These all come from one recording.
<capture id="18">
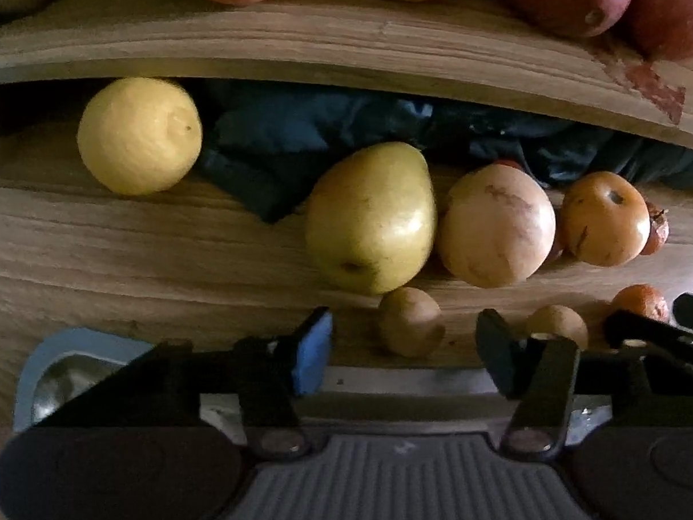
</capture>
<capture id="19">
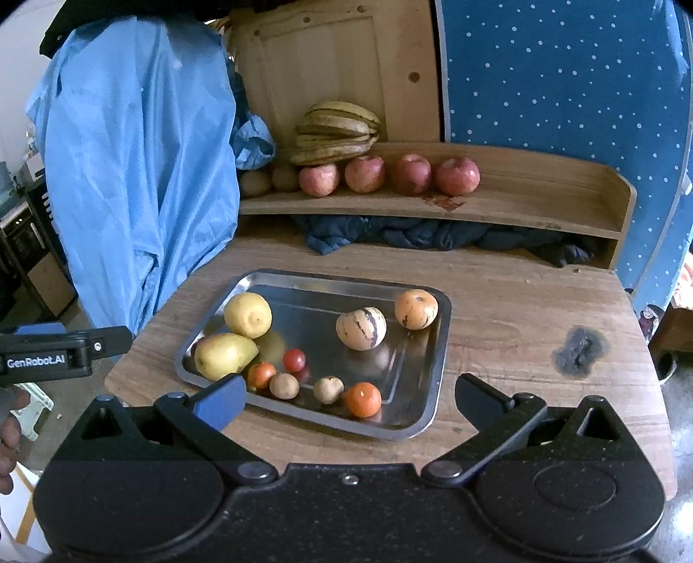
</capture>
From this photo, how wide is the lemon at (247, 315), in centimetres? It's about 6.0 cm across.
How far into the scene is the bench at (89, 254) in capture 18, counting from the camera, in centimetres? I'd estimate 16.0 cm.
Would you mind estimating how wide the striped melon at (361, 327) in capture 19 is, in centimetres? Roughly 5.3 cm.
